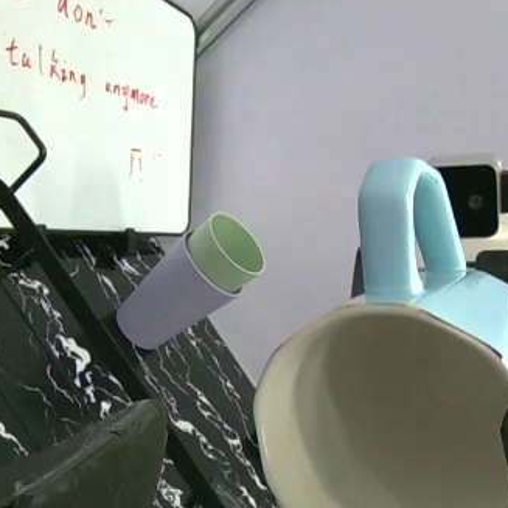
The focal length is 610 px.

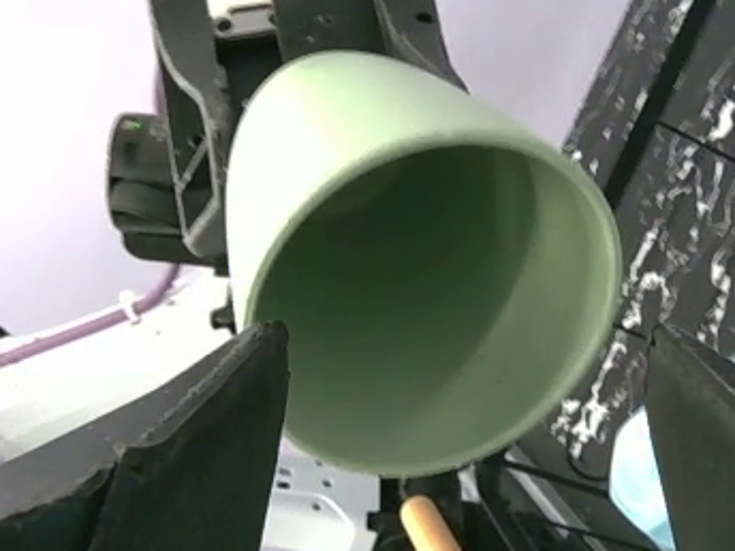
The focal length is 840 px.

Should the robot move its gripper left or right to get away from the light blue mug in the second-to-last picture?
Left.
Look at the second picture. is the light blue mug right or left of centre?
Right.
